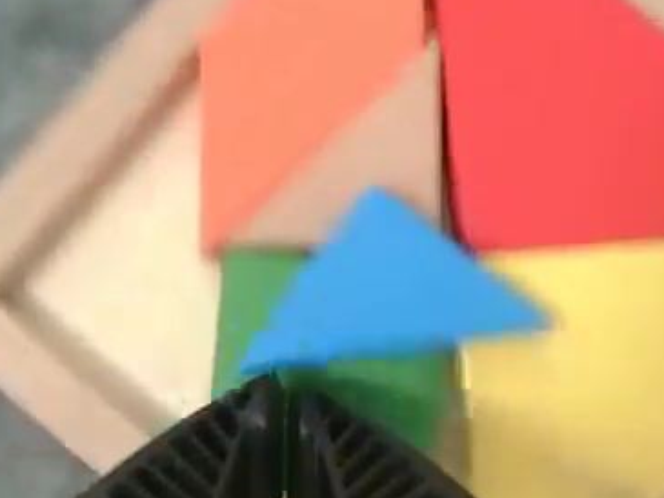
Prompt: How far does pixel (x=59, y=469) lie from the point of view of this shot?
a) 22.9 cm
b) 66.3 cm
c) 38.9 cm
d) 13.5 cm
Response: d

Prompt: Estimate the distance from the camera to pixel (x=153, y=271).
a) 3.6 cm
b) 13.6 cm
c) 6.9 cm
d) 1.8 cm
Response: b

Prompt: Say whether pixel (x=137, y=435) is located less than 20 cm from the camera that shot this.
a) No
b) Yes
Response: b

Prompt: distance camera pixel (x=291, y=177)
a) 6.4 cm
b) 13.1 cm
Response: b

Prompt: Give the depth of pixel (x=639, y=438) relative to the camera.
a) 13.0 cm
b) 24.5 cm
Response: a

Prompt: What's the distance to pixel (x=190, y=84) from the camera position?
a) 1.7 cm
b) 3.4 cm
c) 13.7 cm
d) 6.9 cm
Response: c

Prompt: Distance of pixel (x=355, y=75) from camera < 10 cm?
a) No
b) Yes
Response: a

